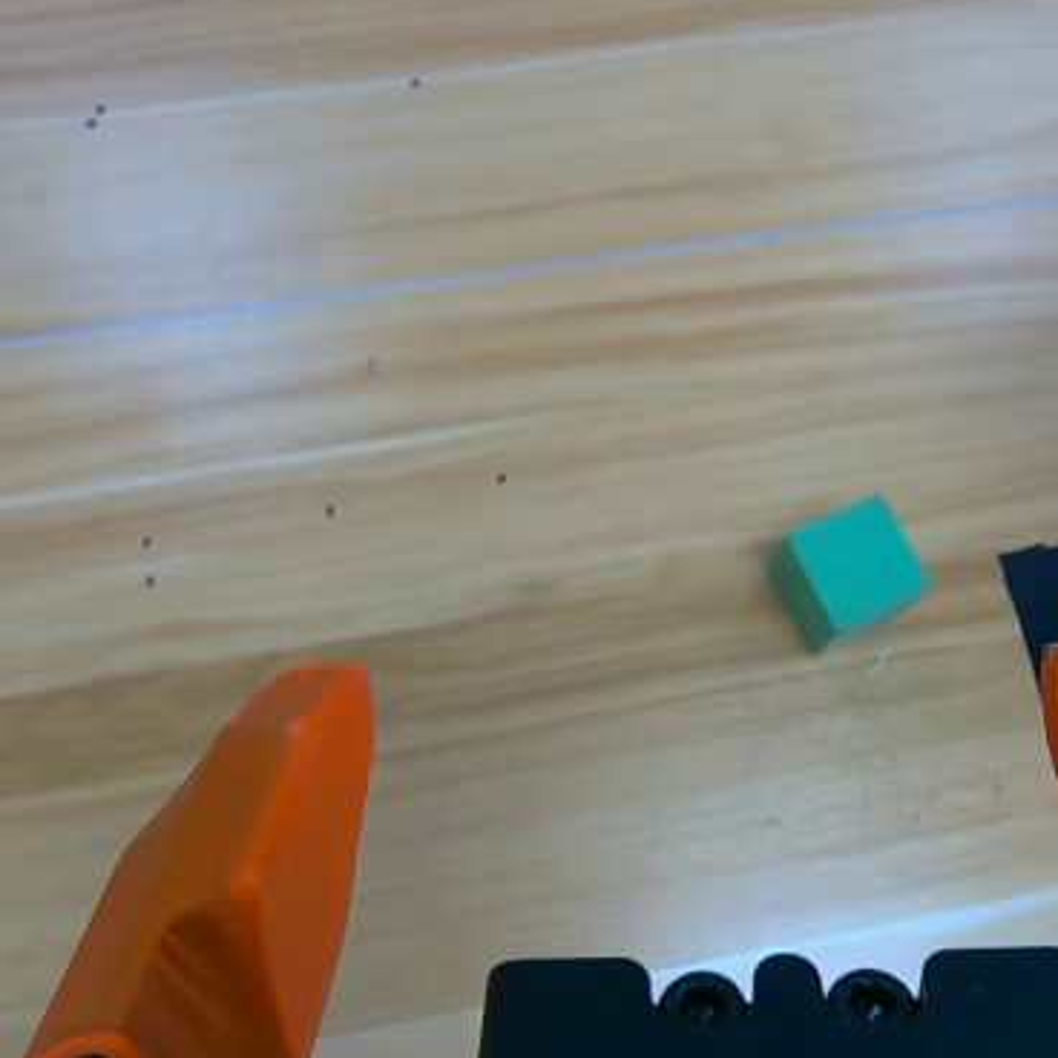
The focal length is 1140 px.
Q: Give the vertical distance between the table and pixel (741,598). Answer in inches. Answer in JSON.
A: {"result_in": 0.0}
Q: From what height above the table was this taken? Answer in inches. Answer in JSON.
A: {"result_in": 16.5}
